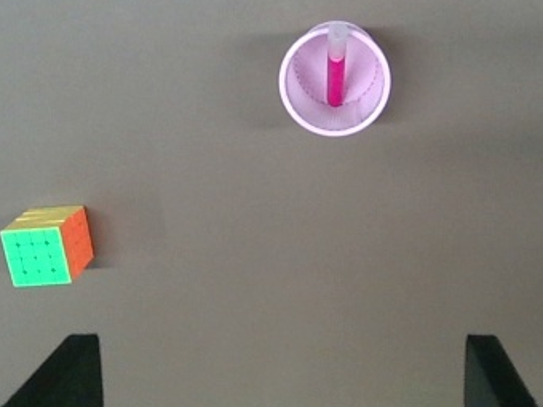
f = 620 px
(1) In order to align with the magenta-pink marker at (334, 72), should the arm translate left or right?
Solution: Going by the photo, right.
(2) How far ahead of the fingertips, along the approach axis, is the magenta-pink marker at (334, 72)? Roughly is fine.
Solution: About 0.38 metres along the axis.
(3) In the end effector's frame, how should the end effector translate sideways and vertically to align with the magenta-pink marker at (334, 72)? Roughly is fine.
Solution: Move 0.02 metres right and 0.09 metres up.
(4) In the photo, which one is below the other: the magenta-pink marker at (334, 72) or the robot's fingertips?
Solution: In the photo, the robot's fingertips are below the magenta-pink marker at (334, 72).
